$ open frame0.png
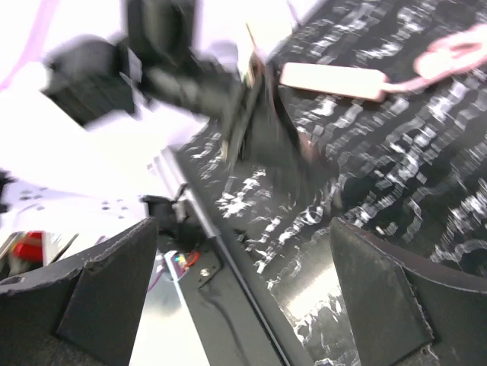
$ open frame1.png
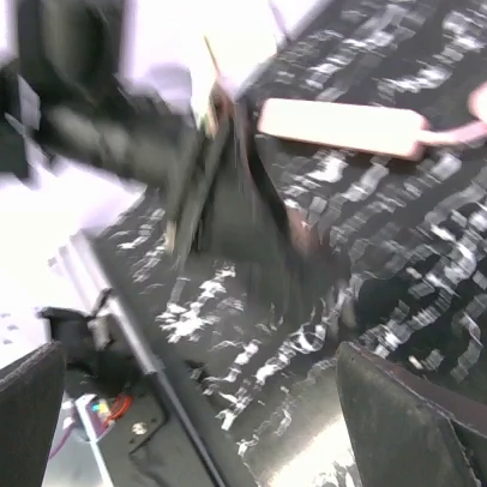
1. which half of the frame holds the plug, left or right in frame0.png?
right
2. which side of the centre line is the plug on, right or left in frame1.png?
right
